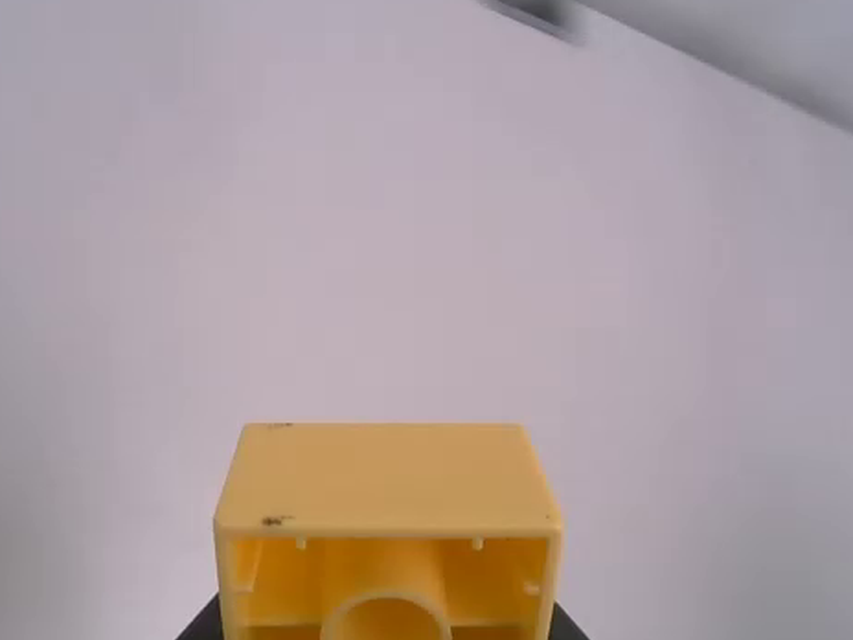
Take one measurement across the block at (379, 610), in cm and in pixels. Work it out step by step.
Real span ≈ 3.1 cm
Endpoints: (221, 610), (550, 610)
Span in pixels = 550 - 221 = 329 px
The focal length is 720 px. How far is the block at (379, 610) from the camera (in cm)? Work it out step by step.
Distance from the camera = focal length * real span / span in pixels = 720 * 3.1 / 329 = 6.8 cm
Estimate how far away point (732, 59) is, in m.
0.495
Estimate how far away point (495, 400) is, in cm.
30.1
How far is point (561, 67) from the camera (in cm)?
38.0
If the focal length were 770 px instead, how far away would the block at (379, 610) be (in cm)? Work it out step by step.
Distance from the camera = focal length * real span / span in pixels = 770 * 3.1 / 329 = 7.3 cm
